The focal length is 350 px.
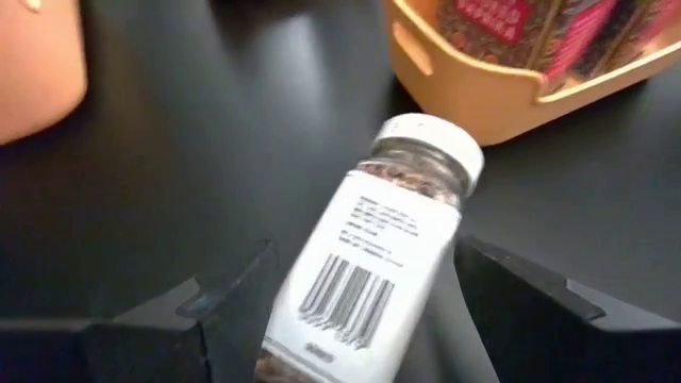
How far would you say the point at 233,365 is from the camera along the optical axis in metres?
0.060

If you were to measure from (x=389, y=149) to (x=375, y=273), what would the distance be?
4.8 centimetres

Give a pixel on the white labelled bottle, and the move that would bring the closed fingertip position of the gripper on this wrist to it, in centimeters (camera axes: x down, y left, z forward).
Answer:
(371, 255), offset (0.1, 0.1, -0.1)

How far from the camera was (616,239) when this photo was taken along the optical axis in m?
0.144

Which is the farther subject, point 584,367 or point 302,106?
point 302,106

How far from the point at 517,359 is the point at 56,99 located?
25.5cm

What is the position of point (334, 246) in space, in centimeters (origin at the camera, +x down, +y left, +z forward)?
(1.7, 0.2, 11.1)

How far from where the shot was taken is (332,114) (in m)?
0.195

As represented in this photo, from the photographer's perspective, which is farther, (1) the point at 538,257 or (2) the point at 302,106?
(2) the point at 302,106

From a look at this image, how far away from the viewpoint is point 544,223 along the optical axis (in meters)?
0.151

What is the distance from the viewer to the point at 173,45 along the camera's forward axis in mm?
243

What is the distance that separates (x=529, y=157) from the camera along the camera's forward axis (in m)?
0.168

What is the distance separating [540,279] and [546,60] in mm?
112

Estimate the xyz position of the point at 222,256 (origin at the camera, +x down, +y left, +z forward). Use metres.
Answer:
(0.030, 0.055, 0.161)

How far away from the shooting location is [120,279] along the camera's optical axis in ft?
0.528

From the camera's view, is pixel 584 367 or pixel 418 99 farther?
pixel 418 99

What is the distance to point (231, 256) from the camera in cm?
16.0

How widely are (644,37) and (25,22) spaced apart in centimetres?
30.1
